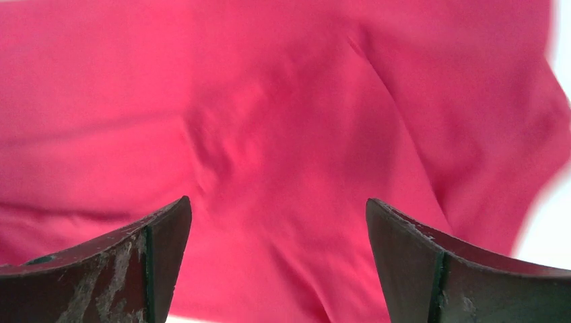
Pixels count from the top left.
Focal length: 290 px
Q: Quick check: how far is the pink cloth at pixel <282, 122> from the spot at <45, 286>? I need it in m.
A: 0.179
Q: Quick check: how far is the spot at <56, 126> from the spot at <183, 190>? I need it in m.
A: 0.150
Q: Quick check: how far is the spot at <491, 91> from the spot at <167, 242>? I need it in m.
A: 0.206
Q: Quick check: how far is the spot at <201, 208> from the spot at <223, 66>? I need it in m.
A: 0.119
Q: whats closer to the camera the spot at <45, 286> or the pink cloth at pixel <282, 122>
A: spot at <45, 286>
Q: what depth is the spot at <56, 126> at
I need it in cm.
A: 28.1
